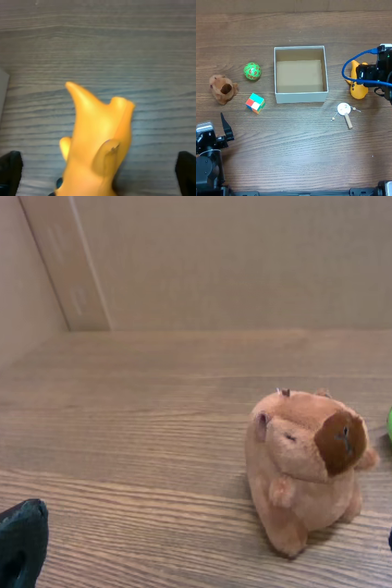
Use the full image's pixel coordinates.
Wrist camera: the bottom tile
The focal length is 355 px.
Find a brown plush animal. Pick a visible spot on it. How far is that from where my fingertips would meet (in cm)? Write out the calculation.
Where the fingertips would meet: at (218, 518), depth ~ 9.5 cm
Brown plush animal: at (305, 464), depth ~ 21.5 cm
Forward = object depth - fingertip depth = 21.5 - 9.5 = 12.0 cm
Right of the fingertips ~ 5.1 cm
Down from the fingertips ~ 1.0 cm
Total distance = sqrt(forward**2 + right**2 + down**2) = sqrt(12.0**2 + 5.1**2 + 1.0**2) = 13.1 cm
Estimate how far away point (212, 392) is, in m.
0.46
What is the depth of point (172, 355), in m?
0.57
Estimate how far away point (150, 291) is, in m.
0.63
